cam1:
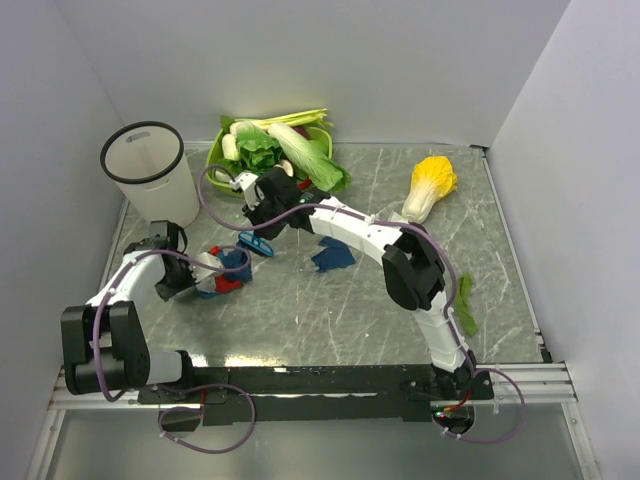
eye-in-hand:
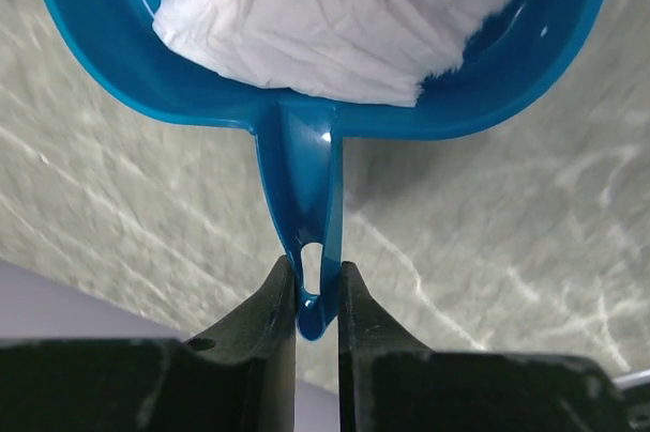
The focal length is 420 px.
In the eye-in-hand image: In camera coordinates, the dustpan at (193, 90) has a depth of 4.3 inches.
